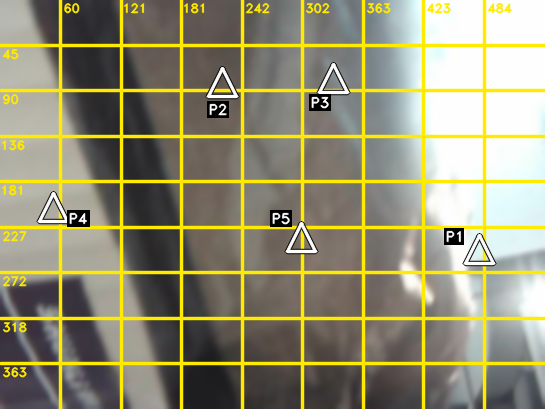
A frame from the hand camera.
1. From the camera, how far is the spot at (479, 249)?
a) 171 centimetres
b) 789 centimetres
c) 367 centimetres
c
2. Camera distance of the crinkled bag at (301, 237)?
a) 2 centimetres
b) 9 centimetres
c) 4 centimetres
b
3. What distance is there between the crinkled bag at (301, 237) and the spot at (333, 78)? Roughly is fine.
3 centimetres.
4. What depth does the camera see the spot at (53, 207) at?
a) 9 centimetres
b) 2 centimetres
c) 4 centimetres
a
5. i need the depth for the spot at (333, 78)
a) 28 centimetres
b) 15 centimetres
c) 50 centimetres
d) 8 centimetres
d
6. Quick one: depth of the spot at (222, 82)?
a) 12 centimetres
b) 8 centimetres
b
